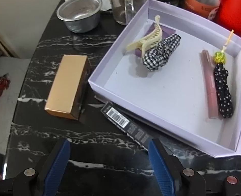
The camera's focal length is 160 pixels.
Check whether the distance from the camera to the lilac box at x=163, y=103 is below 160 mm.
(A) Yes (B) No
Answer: (B)
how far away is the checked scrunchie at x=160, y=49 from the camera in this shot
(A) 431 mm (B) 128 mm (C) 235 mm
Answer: (C)
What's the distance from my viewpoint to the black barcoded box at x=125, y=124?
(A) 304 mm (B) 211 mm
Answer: (B)
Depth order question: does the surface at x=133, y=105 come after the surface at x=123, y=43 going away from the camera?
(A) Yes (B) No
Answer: (B)
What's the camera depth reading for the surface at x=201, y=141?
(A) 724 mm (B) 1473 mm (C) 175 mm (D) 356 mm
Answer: (C)
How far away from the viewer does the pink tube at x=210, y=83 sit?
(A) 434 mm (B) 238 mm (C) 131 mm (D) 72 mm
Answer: (B)
